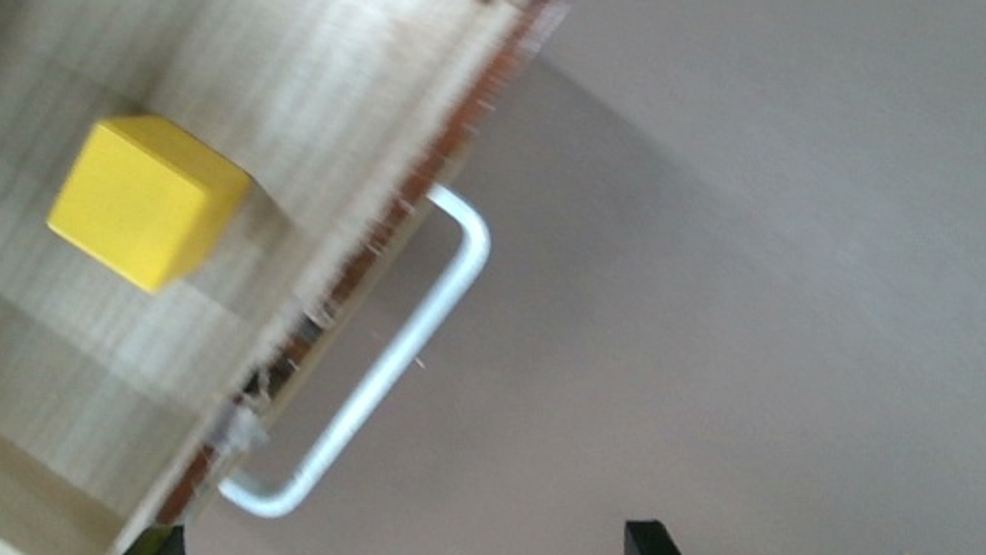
The block near x=143, y=205 is where the handle has to end up. Which way does it move, left or right?
Left.
In the image, does the handle appear up or down from the block near x=143, y=205?
Down.
